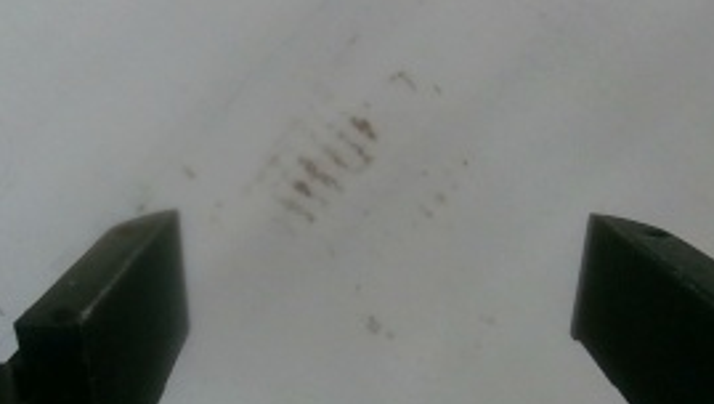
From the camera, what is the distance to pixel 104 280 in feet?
0.248

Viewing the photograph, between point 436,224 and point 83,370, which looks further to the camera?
point 436,224

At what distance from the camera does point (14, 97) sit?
301 millimetres

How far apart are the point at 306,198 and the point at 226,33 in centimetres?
9.8

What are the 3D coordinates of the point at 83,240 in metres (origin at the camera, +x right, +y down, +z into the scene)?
(-0.145, 0.020, 0.295)

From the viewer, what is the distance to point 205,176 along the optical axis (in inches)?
11.82

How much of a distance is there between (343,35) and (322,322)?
0.151 meters

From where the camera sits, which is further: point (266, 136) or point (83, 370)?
point (266, 136)

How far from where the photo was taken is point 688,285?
79 mm

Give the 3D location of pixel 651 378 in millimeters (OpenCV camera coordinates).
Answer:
(43, 26, 86)

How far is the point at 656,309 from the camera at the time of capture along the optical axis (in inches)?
3.36

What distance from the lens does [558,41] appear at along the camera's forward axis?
312mm

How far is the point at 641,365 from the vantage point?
0.292 feet

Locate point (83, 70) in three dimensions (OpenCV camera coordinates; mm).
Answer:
(-147, -71, 303)

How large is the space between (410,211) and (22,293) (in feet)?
0.688

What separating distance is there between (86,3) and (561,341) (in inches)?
12.16

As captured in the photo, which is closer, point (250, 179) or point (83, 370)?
point (83, 370)

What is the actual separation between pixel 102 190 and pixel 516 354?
23.3cm

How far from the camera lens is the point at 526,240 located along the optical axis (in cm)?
30.2

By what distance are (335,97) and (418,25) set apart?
0.190ft

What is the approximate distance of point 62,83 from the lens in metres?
0.302
